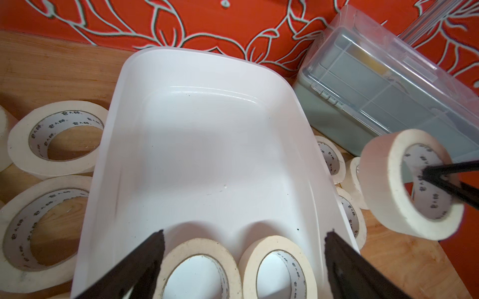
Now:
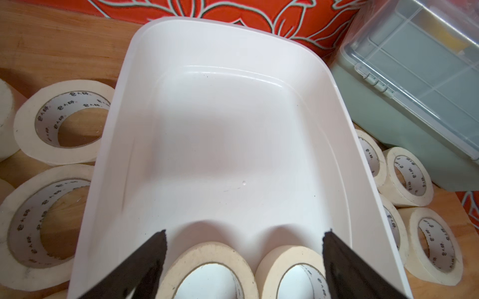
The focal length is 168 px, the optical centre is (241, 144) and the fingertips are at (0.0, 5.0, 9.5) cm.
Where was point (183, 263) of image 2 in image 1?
[172, 256]
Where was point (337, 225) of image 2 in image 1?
[307, 217]
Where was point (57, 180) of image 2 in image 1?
[51, 190]
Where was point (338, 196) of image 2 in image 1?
[306, 193]
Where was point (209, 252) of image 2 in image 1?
[195, 245]
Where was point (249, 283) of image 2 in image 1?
[232, 270]
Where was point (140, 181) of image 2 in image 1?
[131, 190]
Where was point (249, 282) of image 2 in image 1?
[231, 268]
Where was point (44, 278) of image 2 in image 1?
[40, 280]
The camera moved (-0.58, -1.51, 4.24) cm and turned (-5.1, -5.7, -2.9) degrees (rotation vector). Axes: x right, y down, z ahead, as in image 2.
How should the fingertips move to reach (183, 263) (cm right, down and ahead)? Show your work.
Same point in image 1: (172, 256)
Lens distortion: small
Without the rotation = (172, 256) rotated by (5.1, 5.7, 2.9) degrees = (189, 229)
Disparity in y = 229 - 263 = -34 px
Pixels from centre = 229 - 144 = 85 px
Depth = (focal length * move down - pixels from centre * move ahead) / disparity = (168 * (-1.51) - 85 * 4.24) / (-34) = (-253.68 - 360.4) / (-34) = -614.08 / (-34) = 18.1 cm
Right of the camera ~ -6.4 cm
Down from the camera ~ 12.0 cm
From the fingertips = (right, down, depth) - fingertips = (-6.4, 12.0, 18.1) - (0.0, 5.0, 9.5) = (-6.4, 7.0, 8.6) cm
Between the fingers? no
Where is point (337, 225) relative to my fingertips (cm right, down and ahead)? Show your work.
Same point in image 1: (307, 217)
Lens distortion: small
Without the rotation = (307, 217) rotated by (5.1, 5.7, 2.9) degrees = (321, 206)
Disparity in y = 206 - 225 = -19 px
Pixels from centre = 206 - 144 = 62 px
Depth = (focal length * move down - pixels from centre * move ahead) / disparity = (168 * (-1.51) - 62 * 4.24) / (-19) = (-253.68 - 262.88) / (-19) = -516.56 / (-19) = 27.2 cm
Right of the camera ~ 15.4 cm
Down from the camera ~ 12.3 cm
From the fingertips = (right, down, depth) - fingertips = (15.4, 12.3, 27.2) - (0.0, 5.0, 9.5) = (15.4, 7.3, 17.7) cm
Between the fingers? no
